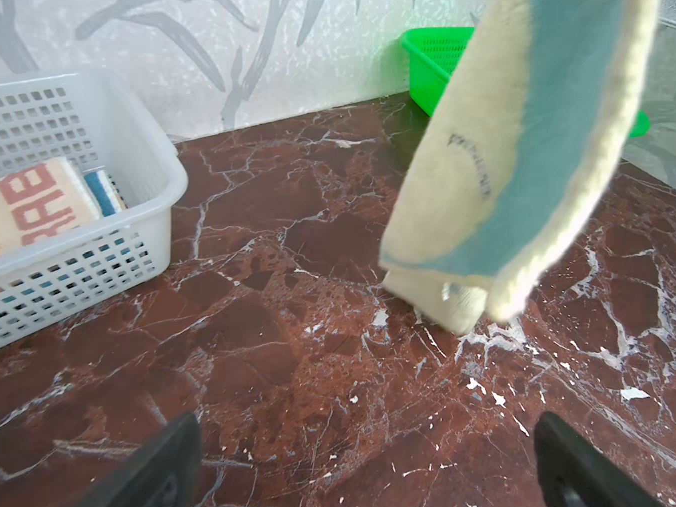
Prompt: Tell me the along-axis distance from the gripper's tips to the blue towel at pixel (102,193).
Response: Approx. 289 mm.

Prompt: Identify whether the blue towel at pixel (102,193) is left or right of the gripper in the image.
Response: Left.

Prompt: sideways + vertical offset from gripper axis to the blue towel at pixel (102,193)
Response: Left: 283 mm, then down: 33 mm.

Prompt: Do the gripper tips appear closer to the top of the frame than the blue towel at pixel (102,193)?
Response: No.

